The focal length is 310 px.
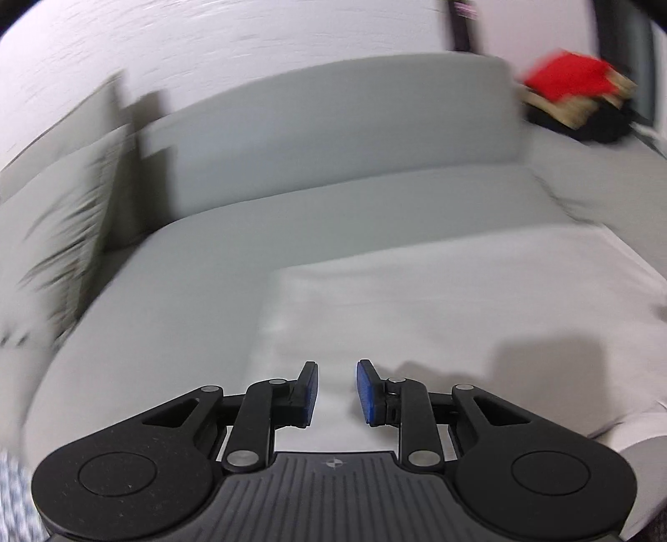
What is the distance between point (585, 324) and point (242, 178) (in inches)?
25.61

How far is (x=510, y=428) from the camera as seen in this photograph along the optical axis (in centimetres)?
6.6

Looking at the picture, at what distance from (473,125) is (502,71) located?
0.561 ft

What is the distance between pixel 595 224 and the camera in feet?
1.05

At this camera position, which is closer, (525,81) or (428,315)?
(428,315)

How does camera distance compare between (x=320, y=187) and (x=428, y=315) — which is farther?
(x=320, y=187)

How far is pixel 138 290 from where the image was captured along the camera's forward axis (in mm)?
457

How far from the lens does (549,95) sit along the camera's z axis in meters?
0.41

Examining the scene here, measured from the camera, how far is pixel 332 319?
0.31 m

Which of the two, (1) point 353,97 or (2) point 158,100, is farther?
(2) point 158,100

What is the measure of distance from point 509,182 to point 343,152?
0.33 m

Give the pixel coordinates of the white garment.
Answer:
(459, 300)

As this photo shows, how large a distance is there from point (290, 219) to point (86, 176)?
0.47 m

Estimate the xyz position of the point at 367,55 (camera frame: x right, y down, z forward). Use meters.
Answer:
(0.074, -0.553, 0.554)

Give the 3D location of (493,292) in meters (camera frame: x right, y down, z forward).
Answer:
(0.163, -0.003, 0.290)

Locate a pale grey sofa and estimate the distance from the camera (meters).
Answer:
(354, 138), 0.560 meters

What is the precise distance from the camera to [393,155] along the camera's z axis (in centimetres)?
56.4

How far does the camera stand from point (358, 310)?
31.5cm

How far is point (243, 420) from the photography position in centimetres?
7.7
